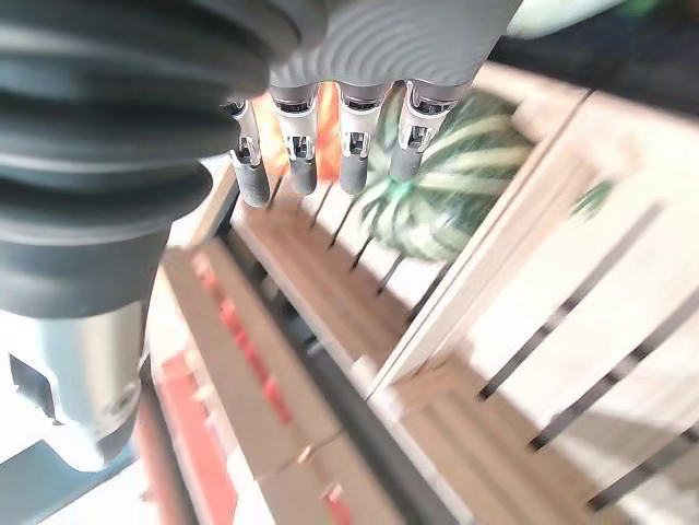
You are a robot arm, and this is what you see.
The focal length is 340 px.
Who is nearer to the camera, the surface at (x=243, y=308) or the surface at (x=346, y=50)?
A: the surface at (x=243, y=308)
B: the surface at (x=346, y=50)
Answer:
B: the surface at (x=346, y=50)
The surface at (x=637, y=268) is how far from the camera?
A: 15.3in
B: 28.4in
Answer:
A: 15.3in
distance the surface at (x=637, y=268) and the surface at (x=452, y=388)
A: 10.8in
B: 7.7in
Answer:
A: 10.8in
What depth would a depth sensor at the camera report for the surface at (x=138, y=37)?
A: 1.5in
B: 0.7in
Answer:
A: 1.5in
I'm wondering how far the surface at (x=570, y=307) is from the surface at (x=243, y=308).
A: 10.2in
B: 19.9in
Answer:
B: 19.9in
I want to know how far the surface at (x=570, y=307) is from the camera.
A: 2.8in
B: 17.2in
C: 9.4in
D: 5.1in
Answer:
B: 17.2in
